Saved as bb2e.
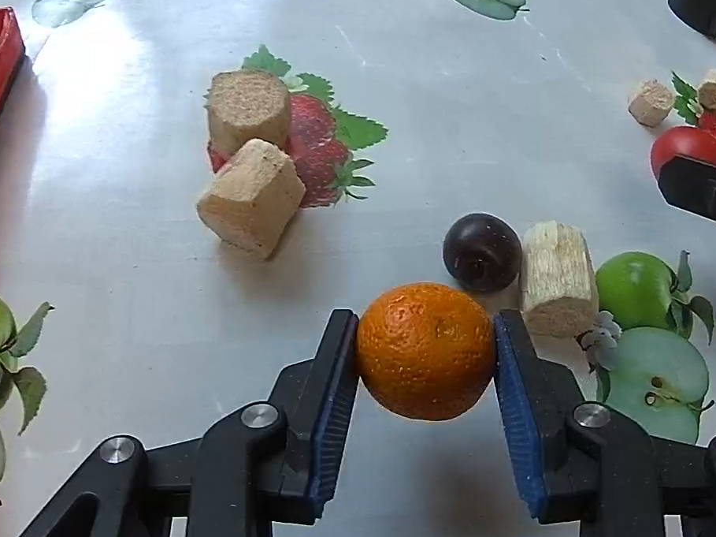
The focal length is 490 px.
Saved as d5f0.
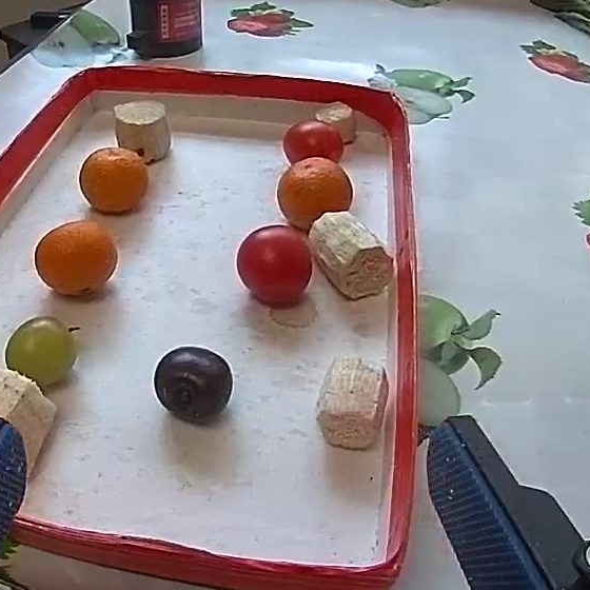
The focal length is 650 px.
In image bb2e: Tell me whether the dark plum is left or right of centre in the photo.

right

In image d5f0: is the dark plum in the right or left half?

left

